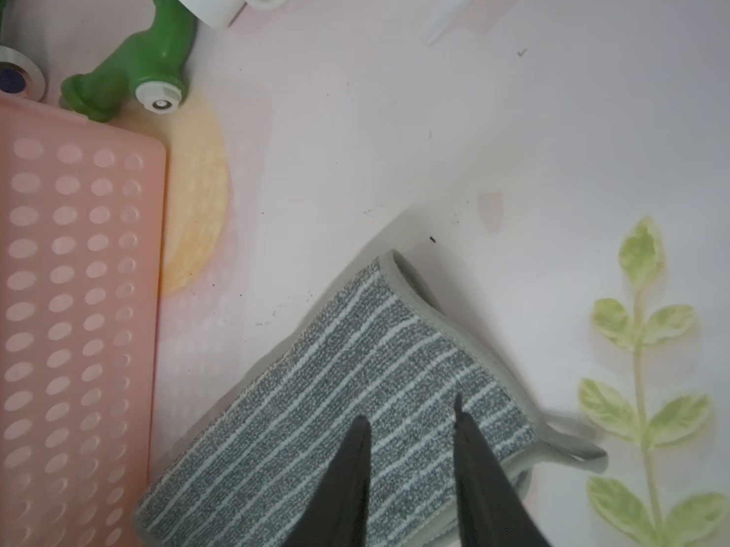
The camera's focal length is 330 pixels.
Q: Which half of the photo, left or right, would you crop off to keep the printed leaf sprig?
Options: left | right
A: left
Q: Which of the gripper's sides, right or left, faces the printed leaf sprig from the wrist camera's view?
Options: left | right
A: right
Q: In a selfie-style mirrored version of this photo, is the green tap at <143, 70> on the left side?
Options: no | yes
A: no
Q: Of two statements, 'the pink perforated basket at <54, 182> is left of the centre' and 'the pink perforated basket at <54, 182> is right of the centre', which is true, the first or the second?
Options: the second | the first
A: the first
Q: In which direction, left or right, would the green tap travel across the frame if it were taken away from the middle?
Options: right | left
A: left
